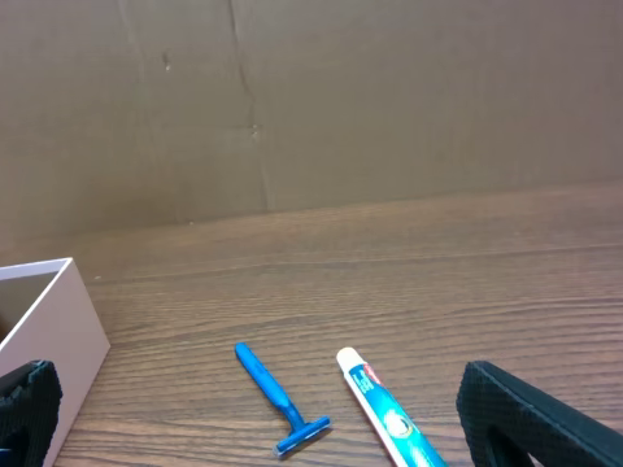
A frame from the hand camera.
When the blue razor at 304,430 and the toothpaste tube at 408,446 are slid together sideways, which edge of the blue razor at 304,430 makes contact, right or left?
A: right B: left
A
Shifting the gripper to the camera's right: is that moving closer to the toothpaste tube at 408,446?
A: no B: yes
B
